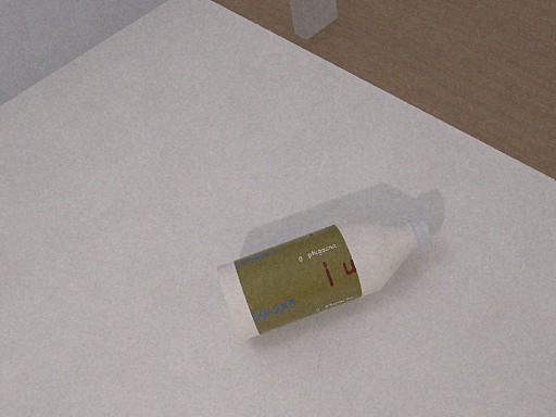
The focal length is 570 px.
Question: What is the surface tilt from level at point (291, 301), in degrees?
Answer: 59 degrees

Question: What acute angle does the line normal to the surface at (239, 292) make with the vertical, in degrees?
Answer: 21 degrees

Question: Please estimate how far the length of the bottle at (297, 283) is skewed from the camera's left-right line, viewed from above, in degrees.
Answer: 18 degrees

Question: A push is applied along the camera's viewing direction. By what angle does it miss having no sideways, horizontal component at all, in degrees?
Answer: 39 degrees

